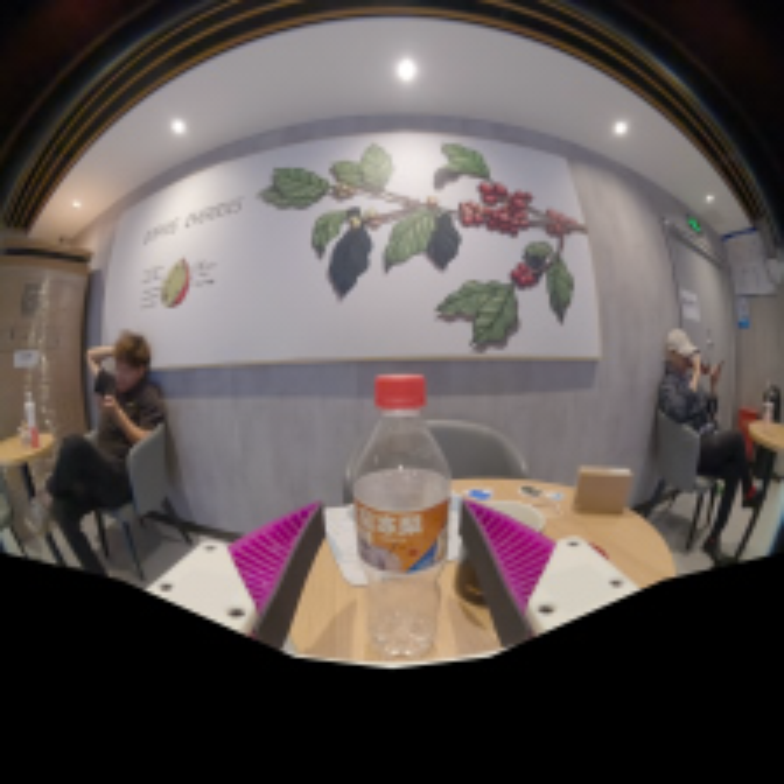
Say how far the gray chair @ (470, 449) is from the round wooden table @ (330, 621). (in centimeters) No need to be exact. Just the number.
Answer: 99
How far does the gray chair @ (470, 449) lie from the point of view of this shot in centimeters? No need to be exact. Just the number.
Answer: 116
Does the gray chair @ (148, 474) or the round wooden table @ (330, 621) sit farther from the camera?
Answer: gray chair
